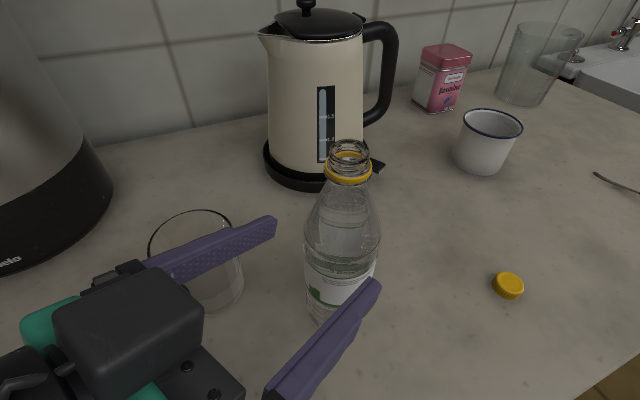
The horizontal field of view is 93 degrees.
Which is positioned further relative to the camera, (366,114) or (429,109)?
(429,109)

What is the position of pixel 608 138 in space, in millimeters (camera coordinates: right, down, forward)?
(564, -120, 593)

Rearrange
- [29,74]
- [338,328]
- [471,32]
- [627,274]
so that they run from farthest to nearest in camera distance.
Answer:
[471,32]
[627,274]
[29,74]
[338,328]

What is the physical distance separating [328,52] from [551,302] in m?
0.387

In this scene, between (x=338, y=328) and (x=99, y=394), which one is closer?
(x=99, y=394)

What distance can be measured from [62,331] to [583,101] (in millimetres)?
958

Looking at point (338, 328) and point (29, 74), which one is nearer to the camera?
point (338, 328)

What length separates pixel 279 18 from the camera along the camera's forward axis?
0.385 m

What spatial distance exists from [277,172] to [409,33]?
471 mm

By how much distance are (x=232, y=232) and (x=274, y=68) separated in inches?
10.33

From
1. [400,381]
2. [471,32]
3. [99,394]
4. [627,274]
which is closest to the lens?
[99,394]

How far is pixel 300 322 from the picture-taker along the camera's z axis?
12.96 inches

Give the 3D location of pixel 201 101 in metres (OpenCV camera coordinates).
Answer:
(-0.230, -0.192, 0.591)

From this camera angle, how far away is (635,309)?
34.4cm

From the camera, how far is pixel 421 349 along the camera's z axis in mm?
311

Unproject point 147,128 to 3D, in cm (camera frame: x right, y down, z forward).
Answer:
(-33.1, -13.7, 58.2)

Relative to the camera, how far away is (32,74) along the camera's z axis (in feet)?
1.065

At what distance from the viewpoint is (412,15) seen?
2.145 feet

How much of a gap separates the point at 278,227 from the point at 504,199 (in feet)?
1.140

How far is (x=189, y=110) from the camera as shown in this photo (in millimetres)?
593

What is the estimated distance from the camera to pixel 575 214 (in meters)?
0.448

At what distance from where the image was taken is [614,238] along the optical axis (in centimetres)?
41.6

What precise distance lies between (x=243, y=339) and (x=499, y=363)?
0.849ft
